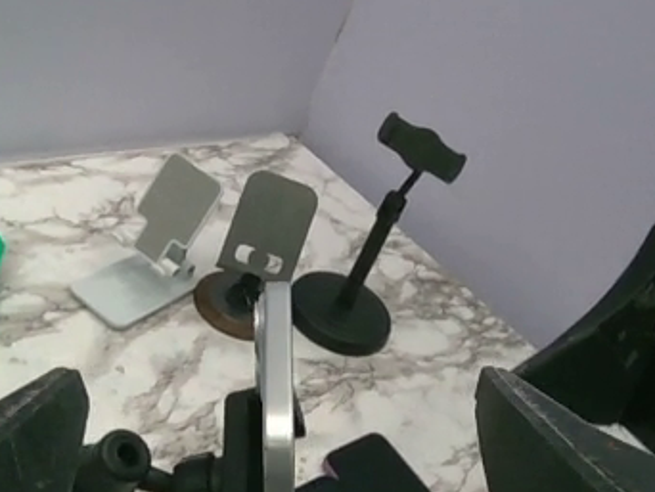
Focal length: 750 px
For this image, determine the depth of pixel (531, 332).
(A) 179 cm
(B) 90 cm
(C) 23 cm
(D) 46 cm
B
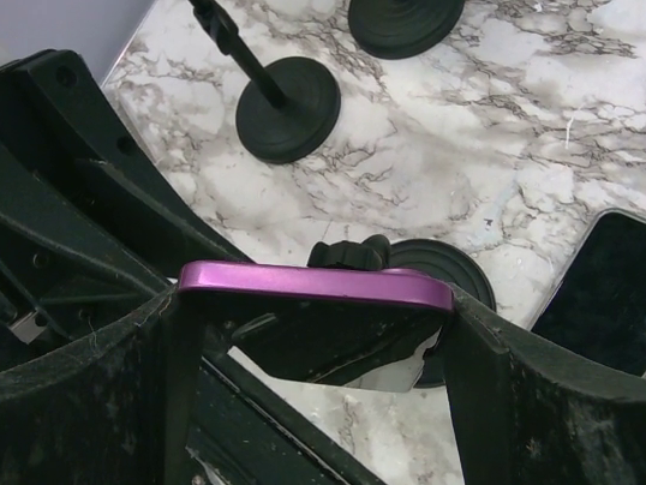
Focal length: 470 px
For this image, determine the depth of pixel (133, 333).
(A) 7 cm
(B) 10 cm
B
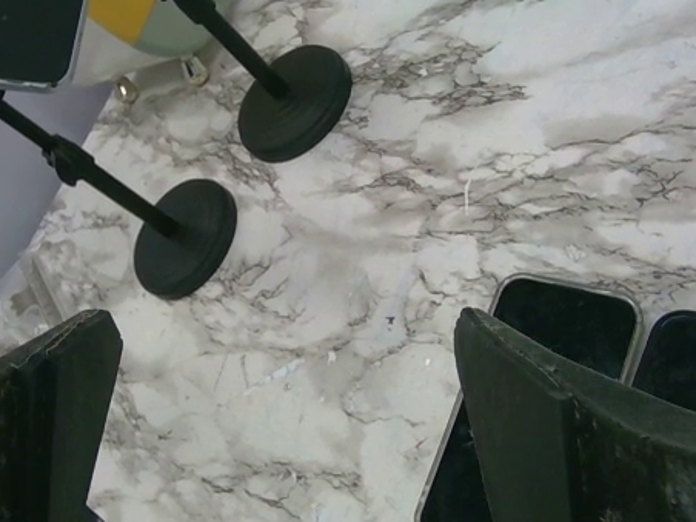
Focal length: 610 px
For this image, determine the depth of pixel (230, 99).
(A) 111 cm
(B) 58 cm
B
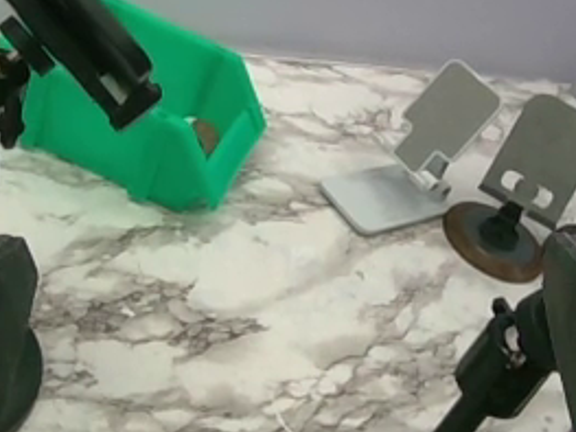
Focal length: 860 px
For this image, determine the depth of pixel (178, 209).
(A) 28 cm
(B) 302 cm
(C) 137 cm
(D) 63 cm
D
